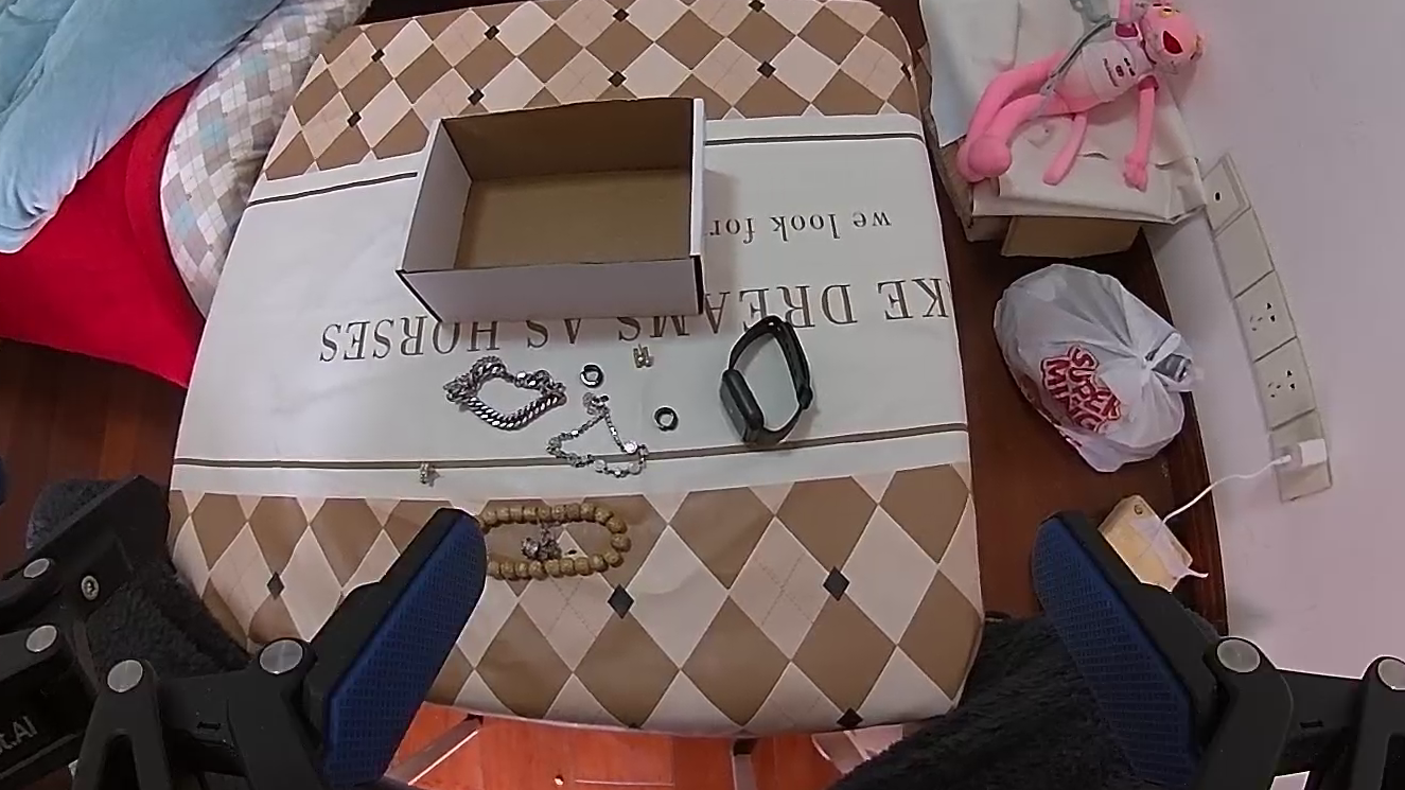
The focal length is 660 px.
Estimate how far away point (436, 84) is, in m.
0.492
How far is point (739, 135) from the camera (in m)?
0.473
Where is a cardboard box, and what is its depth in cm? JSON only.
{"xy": [555, 212], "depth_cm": 43.6}
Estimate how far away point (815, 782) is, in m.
0.650
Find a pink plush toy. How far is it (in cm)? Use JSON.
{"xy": [1156, 39], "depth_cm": 67.9}
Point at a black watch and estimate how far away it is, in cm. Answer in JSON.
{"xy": [738, 399], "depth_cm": 35.8}
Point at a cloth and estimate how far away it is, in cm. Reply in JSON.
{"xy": [979, 34], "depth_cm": 88.0}
